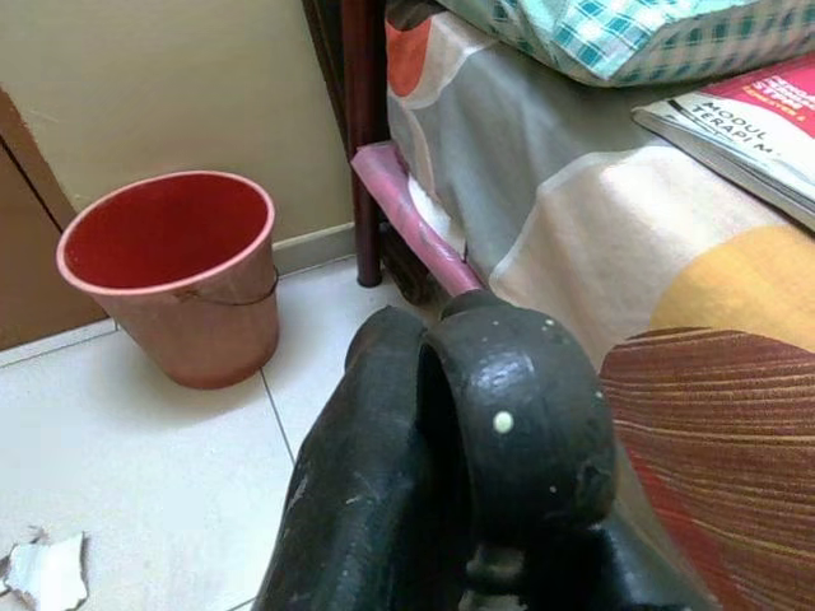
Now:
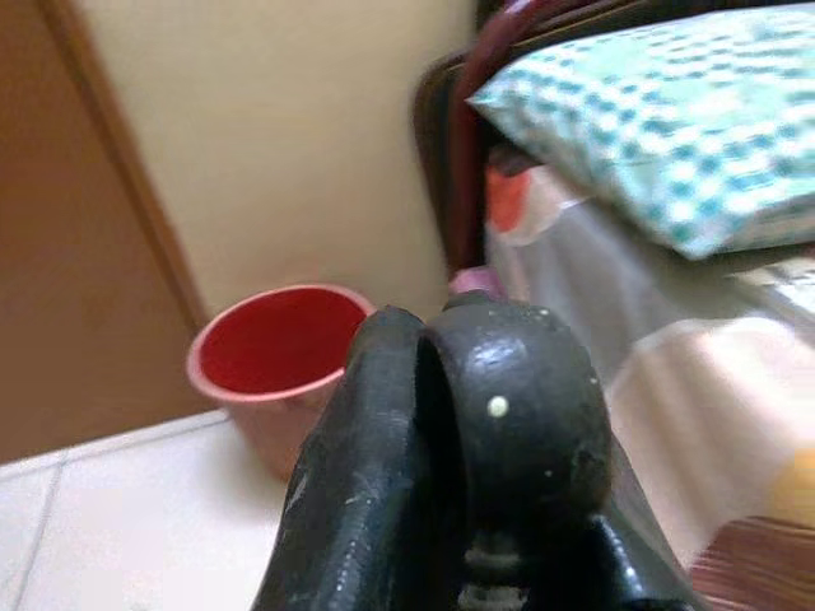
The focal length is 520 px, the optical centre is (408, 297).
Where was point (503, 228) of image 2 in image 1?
[403, 91]
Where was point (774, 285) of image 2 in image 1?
[672, 117]
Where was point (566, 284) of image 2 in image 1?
[469, 140]
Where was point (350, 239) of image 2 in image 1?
[236, 116]
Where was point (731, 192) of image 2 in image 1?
[637, 8]
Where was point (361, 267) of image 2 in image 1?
[251, 150]
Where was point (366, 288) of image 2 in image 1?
[258, 174]
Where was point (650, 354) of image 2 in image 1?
[554, 194]
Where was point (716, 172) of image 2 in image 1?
out of view
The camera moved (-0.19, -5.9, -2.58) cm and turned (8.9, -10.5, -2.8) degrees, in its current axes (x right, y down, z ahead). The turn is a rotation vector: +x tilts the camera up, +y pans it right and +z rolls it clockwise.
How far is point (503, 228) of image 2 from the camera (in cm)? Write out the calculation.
Match in image 1: (403, 91)
Lens distortion: small
Corrected for the turn = (403, 91) rotated by (-8.9, 10.5, 2.8) degrees = (505, 180)
Disparity in y = 180 - 228 = -48 px
Pixels from centre = 180 - 297 = -117 px
Depth = (focal length * move down - pixels from centre * move ahead) / disparity = (520 * (-5.9) - (-117) * (-2.58)) / (-48) = (-3068 - 301.86) / (-48) = -3369.86 / (-48) = 70.2 cm
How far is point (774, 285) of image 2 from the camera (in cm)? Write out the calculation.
Match in image 1: (672, 117)
Lens distortion: small
Corrected for the turn = (672, 117) rotated by (-8.9, 10.5, 2.8) degrees = (799, 204)
Disparity in y = 204 - 285 = -81 px
Pixels from centre = 204 - 297 = -93 px
Depth = (focal length * move down - pixels from centre * move ahead) / disparity = (520 * (-5.9) - (-93) * (-2.58)) / (-81) = (-3068 - 239.94) / (-81) = -3307.94 / (-81) = 40.8 cm
